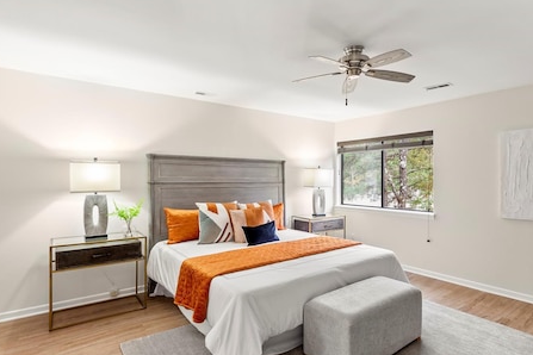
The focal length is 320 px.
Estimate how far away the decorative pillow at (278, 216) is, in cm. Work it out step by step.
Edge pixels: (278, 202), (279, 230)
True size ~ 39.8 cm
Size in pixels = sqrt((279 - 278)**2 + (230 - 202)**2) = 28 px
Distance from the camera = focal length * true size / size in pixels = 320 * 39.8 / 28 = 454.9 cm
